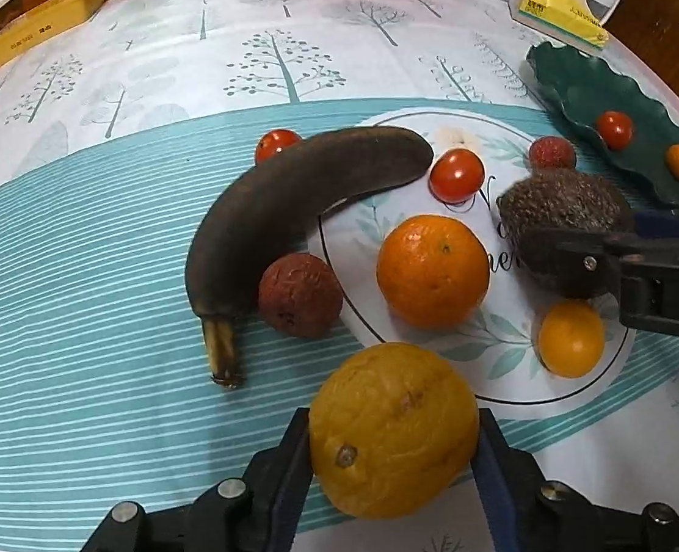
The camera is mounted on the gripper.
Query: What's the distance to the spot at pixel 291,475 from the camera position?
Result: About 8.1cm from the camera.
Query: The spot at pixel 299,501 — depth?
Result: Estimated at 8.4cm.
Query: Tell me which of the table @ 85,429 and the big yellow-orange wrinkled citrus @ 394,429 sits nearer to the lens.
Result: the big yellow-orange wrinkled citrus
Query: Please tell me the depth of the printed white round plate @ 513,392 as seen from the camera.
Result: I'd estimate 14.2cm.
